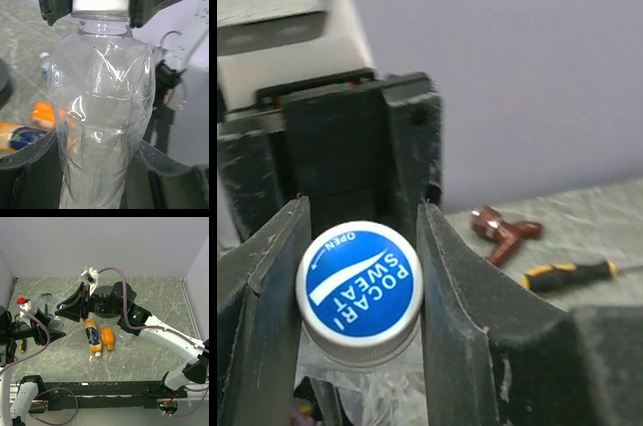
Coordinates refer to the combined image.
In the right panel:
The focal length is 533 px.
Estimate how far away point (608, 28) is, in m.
0.598
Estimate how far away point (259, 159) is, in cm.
19.6
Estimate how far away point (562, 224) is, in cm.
68.2
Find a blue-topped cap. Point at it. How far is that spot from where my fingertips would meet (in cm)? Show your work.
Where the fingertips would meet: at (364, 215), depth ≈ 14.9 cm
Blue-topped cap: at (358, 296), depth ≈ 11.4 cm
Ahead = object depth - fingertip depth = 11.4 - 14.9 = -3.5 cm
Right of the fingertips ≈ 0.0 cm
Down from the fingertips ≈ 1.3 cm
Straight-line distance = √(ahead² + right² + down²) = √((-3.5)² + 0.0² + 1.3²) = 3.7 cm
